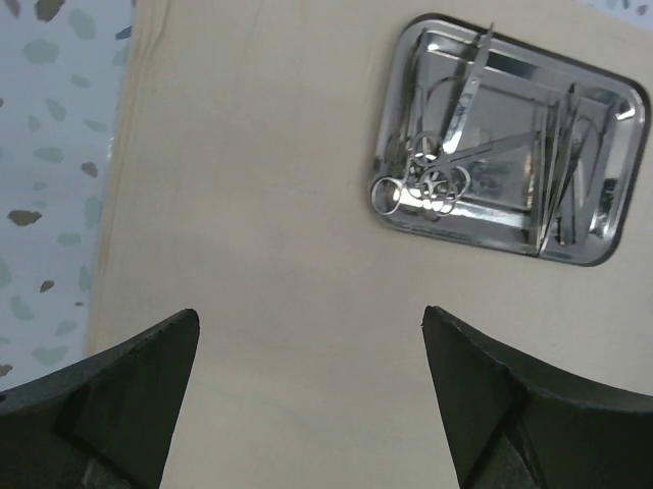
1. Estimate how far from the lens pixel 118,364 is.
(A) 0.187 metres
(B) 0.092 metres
B
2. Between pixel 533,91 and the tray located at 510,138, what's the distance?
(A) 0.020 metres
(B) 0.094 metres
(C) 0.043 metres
C
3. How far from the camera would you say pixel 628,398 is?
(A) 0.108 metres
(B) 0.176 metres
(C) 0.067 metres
C
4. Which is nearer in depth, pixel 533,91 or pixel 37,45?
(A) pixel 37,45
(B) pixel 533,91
A
